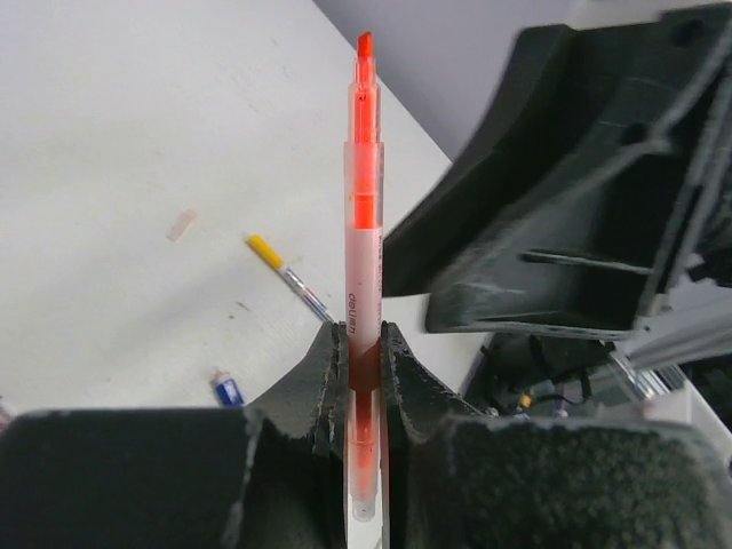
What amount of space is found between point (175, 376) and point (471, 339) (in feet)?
1.212

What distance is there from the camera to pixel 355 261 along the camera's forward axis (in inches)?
4.63

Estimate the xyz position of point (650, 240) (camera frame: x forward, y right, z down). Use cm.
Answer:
(14.3, 9.1, -1.2)

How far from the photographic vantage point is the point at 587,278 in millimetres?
152

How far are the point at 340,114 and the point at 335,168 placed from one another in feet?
0.360

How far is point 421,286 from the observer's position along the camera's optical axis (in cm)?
15.4

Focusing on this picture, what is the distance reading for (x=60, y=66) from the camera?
0.414m

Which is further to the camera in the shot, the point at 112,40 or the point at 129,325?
the point at 112,40

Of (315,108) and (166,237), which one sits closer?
(166,237)

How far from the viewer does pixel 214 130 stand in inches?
19.21

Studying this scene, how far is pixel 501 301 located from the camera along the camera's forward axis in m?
0.134

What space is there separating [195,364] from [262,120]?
31.3 centimetres

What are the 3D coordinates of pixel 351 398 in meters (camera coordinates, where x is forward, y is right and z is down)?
(0.127, -0.004, 0.034)

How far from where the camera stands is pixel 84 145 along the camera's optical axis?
39.2 centimetres

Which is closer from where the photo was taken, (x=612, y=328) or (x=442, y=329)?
(x=442, y=329)

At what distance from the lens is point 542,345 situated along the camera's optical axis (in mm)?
515

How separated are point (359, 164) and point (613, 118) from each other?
0.084 m

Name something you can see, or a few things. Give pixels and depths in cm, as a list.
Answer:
- yellow-tipped pen [286, 272]: 45.0 cm
- red-orange pen [364, 217]: 11.4 cm
- blue cap [227, 388]: 36.2 cm
- pale pinkish cap [181, 224]: 41.4 cm
